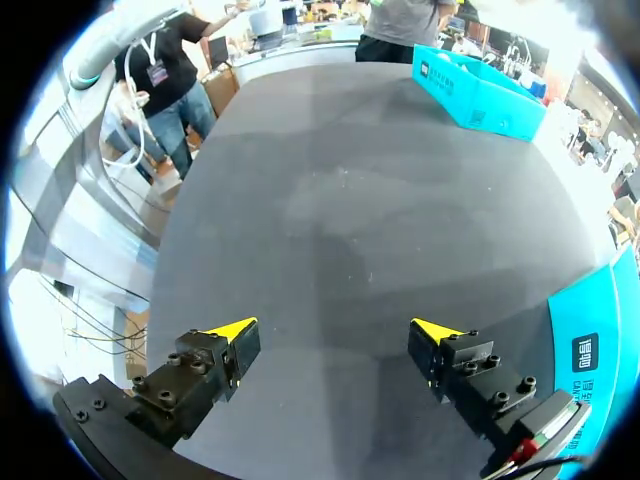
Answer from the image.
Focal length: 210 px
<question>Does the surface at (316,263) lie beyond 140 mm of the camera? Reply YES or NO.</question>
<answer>YES</answer>
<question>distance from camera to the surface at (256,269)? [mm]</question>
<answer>258 mm</answer>
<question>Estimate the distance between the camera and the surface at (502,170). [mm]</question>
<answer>312 mm</answer>
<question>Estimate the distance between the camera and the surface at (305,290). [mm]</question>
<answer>242 mm</answer>
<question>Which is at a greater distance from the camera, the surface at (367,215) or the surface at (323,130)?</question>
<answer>the surface at (323,130)</answer>
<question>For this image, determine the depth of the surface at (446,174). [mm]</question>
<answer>309 mm</answer>
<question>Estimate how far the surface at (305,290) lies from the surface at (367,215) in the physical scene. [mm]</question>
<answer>129 mm</answer>
